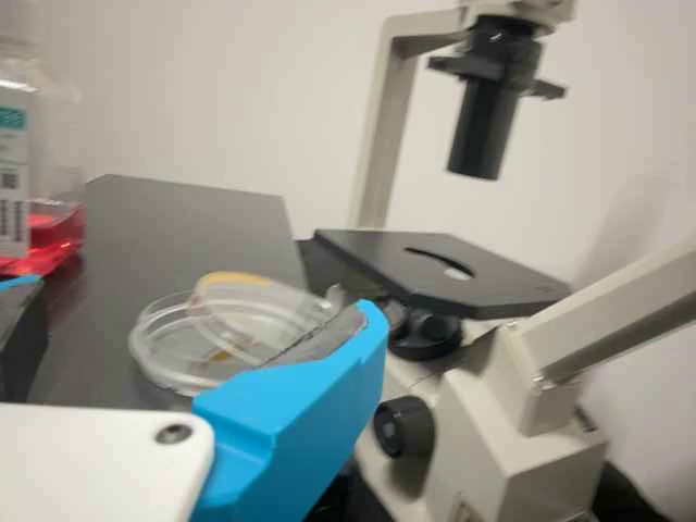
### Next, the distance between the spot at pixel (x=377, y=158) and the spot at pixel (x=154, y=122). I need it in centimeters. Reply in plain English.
distance from the spot at pixel (x=377, y=158) to the spot at pixel (x=154, y=122) is roughly 57.1 centimetres

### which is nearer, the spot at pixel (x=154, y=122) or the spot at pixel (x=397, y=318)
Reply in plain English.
In the depth comparison of the spot at pixel (x=154, y=122) and the spot at pixel (x=397, y=318), the closer one is the spot at pixel (x=397, y=318).

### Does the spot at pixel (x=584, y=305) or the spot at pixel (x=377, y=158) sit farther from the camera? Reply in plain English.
Comparing the spot at pixel (x=584, y=305) with the spot at pixel (x=377, y=158), the object at greater depth is the spot at pixel (x=377, y=158).

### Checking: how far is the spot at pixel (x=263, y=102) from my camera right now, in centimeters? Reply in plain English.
From the lens, the spot at pixel (x=263, y=102) is about 88.3 centimetres away.

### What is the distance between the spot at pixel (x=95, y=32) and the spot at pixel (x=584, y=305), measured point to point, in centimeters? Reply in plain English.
The spot at pixel (x=95, y=32) and the spot at pixel (x=584, y=305) are 90.8 centimetres apart.

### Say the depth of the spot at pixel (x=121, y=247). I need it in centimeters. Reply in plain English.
From where the picture was taken, the spot at pixel (x=121, y=247) is about 39.0 centimetres away.

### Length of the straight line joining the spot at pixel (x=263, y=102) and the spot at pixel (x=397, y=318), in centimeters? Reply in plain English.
Measured point to point, the spot at pixel (x=263, y=102) and the spot at pixel (x=397, y=318) are 62.4 centimetres apart.

